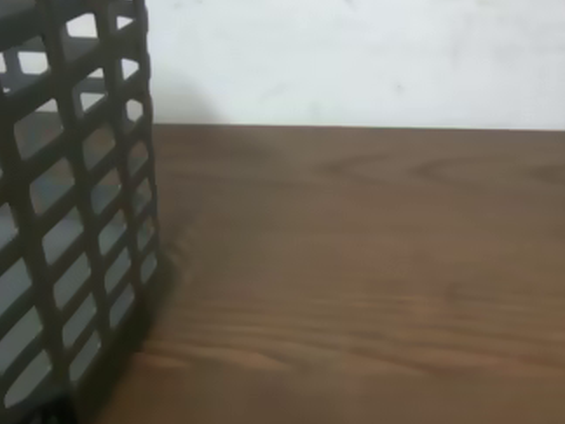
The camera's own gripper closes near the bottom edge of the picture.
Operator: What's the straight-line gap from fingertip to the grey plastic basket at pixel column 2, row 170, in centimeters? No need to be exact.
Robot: The grey plastic basket at pixel column 2, row 170 is 15 cm away.
